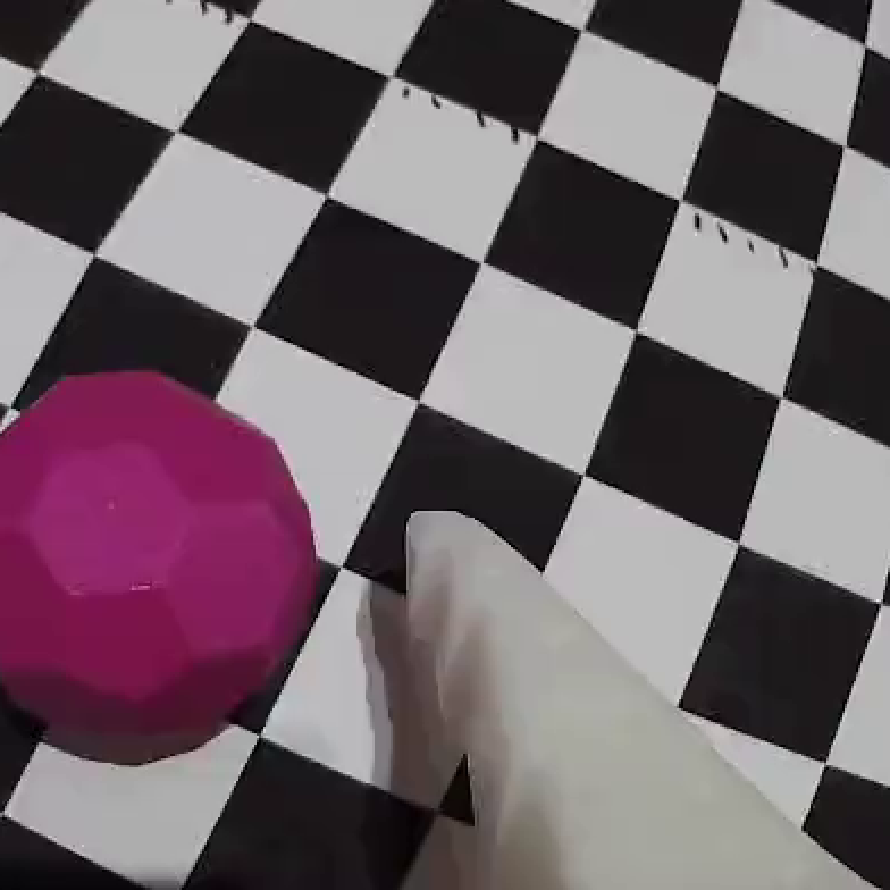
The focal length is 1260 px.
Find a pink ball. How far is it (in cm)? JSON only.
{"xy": [137, 561], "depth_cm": 9.7}
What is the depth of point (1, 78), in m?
0.15
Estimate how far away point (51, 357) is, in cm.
13.6
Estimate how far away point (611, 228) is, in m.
0.15
